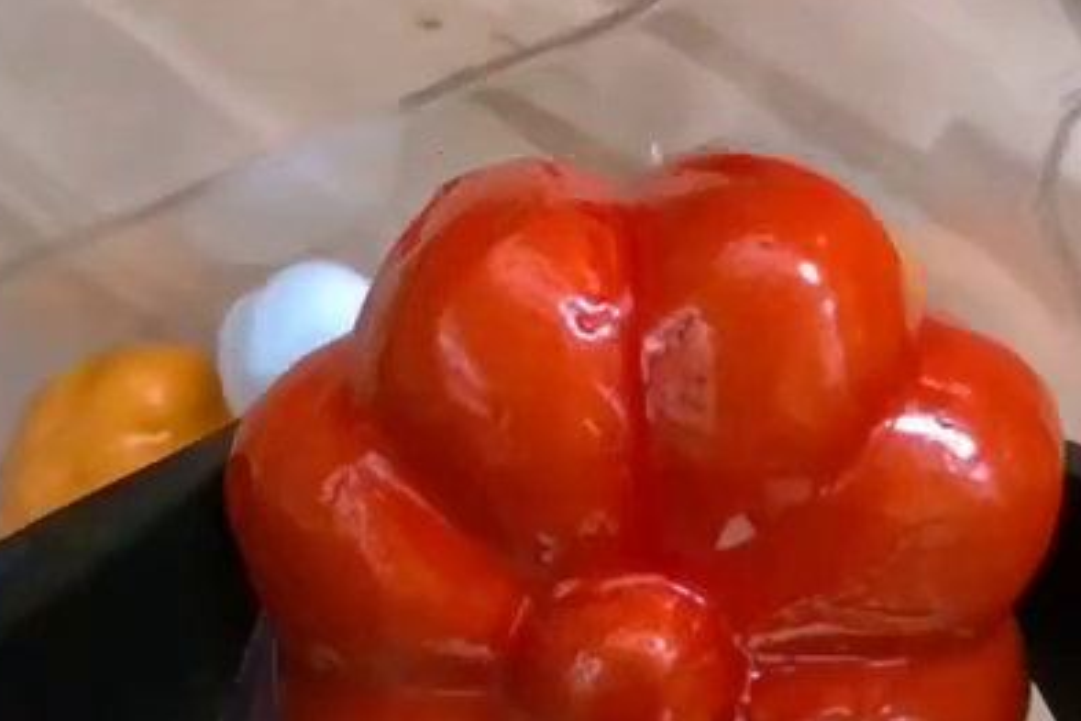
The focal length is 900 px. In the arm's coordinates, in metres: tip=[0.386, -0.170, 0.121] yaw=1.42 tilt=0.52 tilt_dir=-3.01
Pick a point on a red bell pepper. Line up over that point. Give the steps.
Red bell pepper: pixel (642, 436)
Where the gripper would land: (632, 454)
Gap right in the picture ≈ 0.004 m
Gap up in the picture ≈ 0.003 m
Picture right, in the arm's axes = (cos(yaw), sin(yaw)) = (cos(1.42), sin(1.42)) = (0.150, 0.989)
Picture up, in the arm's axes = (-sin(yaw), cos(yaw)) = (-0.989, 0.150)
Move = gap right × picture right + gap up × picture up = 0.004 × (0.150, 0.989) + 0.003 × (-0.989, 0.150) = (-0.002, 0.004) m
New position = tip + move = (0.386, -0.170) + (-0.002, 0.004) = (0.384, -0.166) m
Length of the move = √((-0.002)² + 0.004²) = 0.004 m
Already lined up (within 0.02 m)? 0.004 < 0.02, so yes
